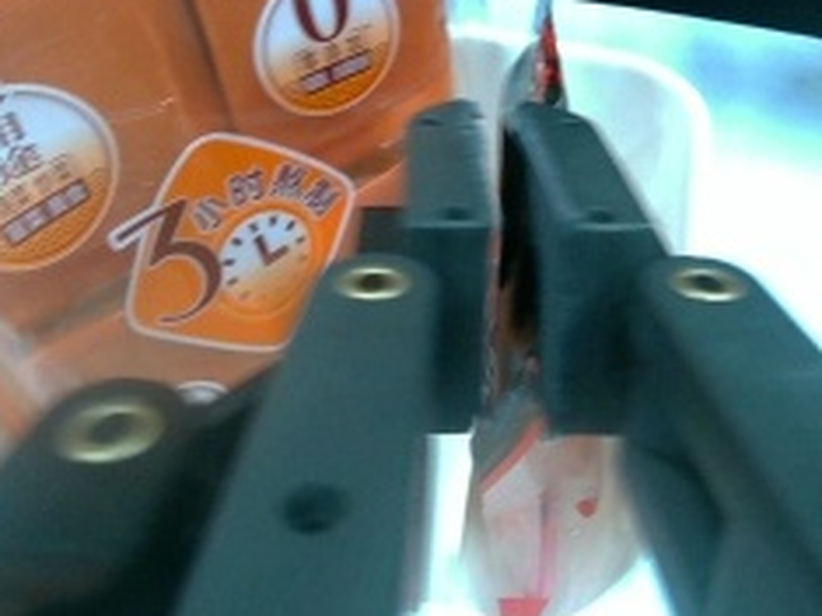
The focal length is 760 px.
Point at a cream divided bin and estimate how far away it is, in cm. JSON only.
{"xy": [725, 155], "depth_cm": 32.9}
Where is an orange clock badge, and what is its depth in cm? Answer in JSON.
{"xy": [236, 239], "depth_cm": 17.6}
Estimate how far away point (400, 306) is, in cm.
7.6
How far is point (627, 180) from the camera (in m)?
0.096
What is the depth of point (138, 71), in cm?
14.8
